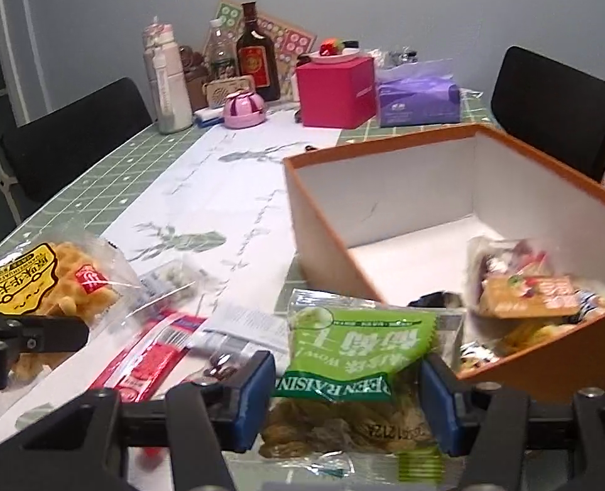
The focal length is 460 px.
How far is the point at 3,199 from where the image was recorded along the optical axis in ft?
5.698

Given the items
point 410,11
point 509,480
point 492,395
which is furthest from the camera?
point 410,11

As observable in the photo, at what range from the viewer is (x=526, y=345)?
0.291m

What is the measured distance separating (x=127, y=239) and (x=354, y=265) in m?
0.426

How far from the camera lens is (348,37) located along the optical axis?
1.061m

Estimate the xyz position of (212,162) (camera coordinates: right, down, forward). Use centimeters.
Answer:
(-15.9, -14.5, 80.9)

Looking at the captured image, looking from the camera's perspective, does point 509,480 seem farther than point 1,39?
No

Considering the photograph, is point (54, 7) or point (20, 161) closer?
point (20, 161)

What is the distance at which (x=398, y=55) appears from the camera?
998 millimetres

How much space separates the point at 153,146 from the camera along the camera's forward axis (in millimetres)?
954

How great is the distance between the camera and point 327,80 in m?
0.824

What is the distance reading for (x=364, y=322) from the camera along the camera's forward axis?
0.148 m

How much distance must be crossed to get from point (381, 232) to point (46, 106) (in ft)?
4.302

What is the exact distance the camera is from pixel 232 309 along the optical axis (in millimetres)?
424

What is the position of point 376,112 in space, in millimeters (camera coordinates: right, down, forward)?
(142, -263, 900)

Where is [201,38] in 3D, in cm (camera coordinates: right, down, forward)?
(-27.2, -53.5, 112.9)

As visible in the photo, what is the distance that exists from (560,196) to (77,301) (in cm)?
37.3

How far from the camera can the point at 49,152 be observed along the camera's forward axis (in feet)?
2.917

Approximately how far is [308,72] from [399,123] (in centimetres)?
19.5

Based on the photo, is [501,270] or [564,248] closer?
[501,270]

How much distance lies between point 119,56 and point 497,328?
125.6cm

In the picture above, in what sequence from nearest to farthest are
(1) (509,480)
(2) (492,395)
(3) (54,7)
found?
(1) (509,480) → (2) (492,395) → (3) (54,7)

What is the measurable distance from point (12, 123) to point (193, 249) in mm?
1442
